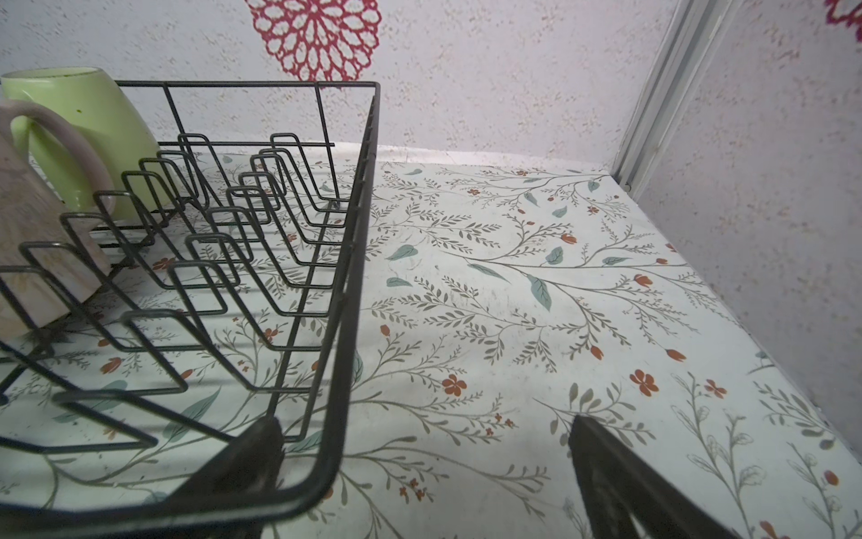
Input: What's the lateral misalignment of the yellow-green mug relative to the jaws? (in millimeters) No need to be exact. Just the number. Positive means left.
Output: +260
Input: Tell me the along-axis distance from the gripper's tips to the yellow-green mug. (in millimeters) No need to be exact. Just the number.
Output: 197
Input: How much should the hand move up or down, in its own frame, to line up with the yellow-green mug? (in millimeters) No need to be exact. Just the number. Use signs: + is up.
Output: +92
